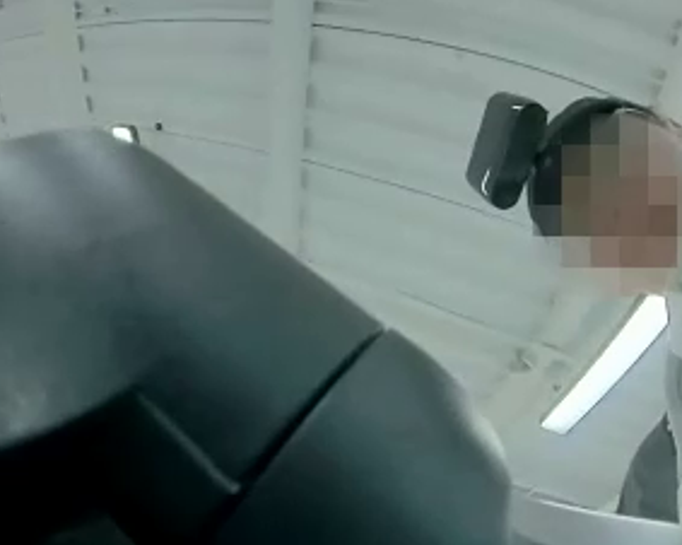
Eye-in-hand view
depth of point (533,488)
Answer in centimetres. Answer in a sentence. Point (533,488) appears at a camera distance of 271 centimetres.
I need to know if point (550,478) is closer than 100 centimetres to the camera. no
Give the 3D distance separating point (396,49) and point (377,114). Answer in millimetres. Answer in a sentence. A string stretched from point (396,49) to point (377,114) would measure 321 millimetres.
